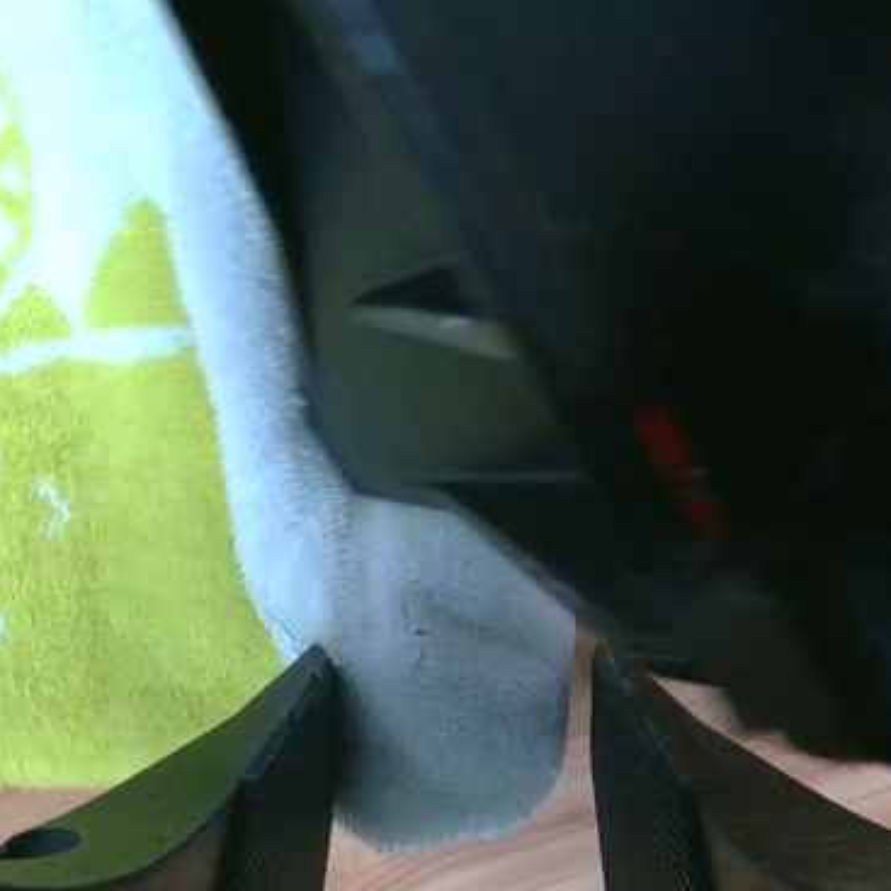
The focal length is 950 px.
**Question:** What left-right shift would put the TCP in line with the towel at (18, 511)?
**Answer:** Left: 68 millimeters.

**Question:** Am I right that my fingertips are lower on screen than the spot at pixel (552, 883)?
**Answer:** No.

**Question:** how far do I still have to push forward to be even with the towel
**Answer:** 15 millimeters.

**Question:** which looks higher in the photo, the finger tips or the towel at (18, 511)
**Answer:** The towel at (18, 511).

